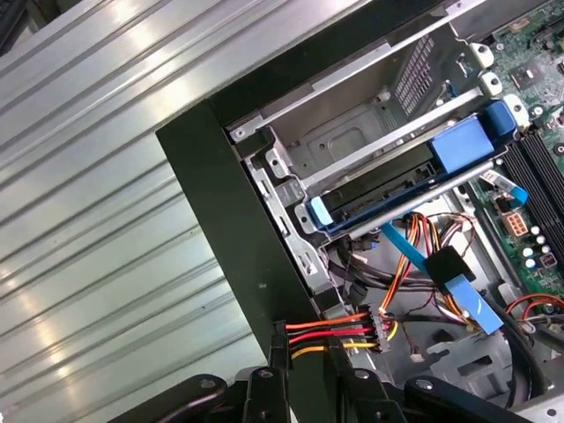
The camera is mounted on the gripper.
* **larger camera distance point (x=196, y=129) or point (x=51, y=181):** Point (x=51, y=181)
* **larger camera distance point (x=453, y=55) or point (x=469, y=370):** Point (x=469, y=370)
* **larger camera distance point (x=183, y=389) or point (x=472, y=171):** Point (x=472, y=171)
